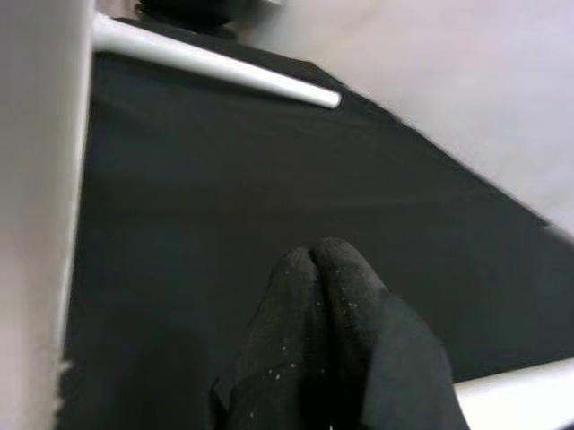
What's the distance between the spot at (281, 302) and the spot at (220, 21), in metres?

1.016 metres

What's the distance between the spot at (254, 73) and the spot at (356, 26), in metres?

0.404 metres

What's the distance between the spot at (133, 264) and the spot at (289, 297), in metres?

0.169 metres

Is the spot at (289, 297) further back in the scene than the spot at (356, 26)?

no

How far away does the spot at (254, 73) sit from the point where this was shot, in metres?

0.511 metres

